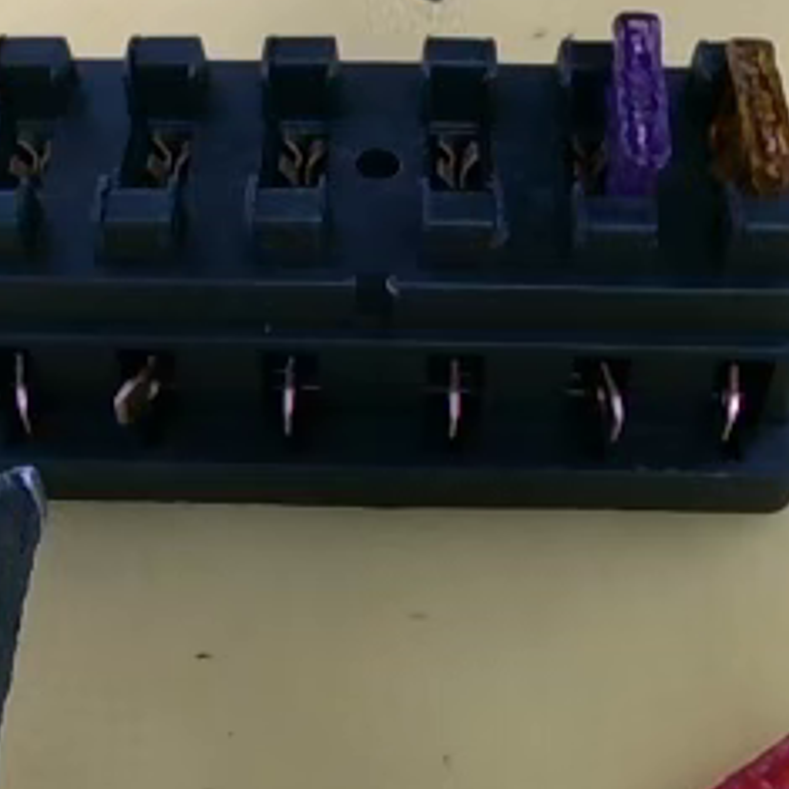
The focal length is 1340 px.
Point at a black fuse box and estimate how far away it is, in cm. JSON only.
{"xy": [290, 276], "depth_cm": 14.0}
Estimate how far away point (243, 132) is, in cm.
15.4
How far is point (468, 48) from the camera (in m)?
0.15
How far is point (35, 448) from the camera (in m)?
0.15
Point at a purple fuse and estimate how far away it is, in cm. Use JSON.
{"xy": [636, 75], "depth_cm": 14.1}
